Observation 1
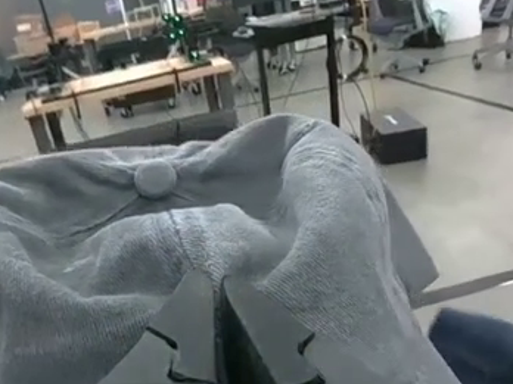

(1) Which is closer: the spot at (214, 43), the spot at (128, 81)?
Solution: The spot at (128, 81)
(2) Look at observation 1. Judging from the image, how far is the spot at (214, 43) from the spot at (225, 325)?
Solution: 2.93 m
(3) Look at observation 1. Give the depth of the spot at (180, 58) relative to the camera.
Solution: 2.72 m
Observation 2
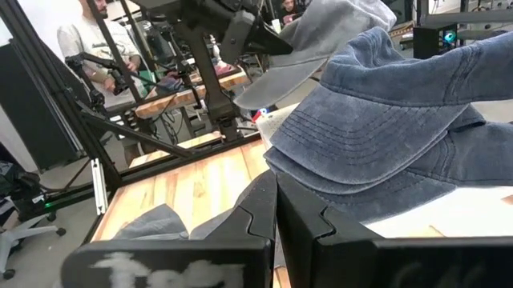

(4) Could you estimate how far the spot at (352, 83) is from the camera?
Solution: 0.22 m
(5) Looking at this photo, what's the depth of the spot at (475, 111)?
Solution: 0.22 m
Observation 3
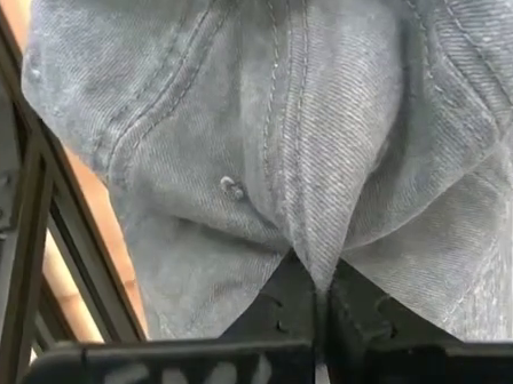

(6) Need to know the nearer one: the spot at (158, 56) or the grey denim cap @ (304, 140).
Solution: The grey denim cap @ (304, 140)
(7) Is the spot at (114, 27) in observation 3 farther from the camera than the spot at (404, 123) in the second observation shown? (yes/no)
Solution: No
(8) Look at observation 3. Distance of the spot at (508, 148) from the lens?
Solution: 0.12 m
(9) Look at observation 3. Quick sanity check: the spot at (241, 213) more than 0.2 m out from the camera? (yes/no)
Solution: No
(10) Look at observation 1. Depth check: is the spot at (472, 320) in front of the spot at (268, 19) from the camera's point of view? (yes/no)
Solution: Yes
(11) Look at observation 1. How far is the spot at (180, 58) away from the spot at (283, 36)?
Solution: 0.58 m
